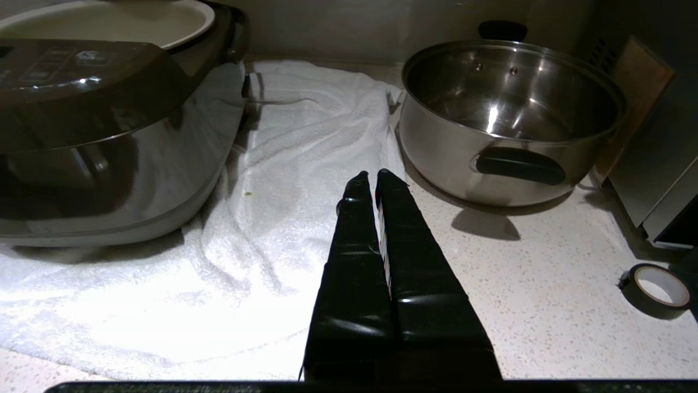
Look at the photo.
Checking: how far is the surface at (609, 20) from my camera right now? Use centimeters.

47.8 centimeters

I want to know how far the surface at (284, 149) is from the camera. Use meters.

0.488 meters

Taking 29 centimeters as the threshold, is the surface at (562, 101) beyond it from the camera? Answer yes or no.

Yes

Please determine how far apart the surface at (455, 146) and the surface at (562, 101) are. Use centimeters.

21.6 centimeters

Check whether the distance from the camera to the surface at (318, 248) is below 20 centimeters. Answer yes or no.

No

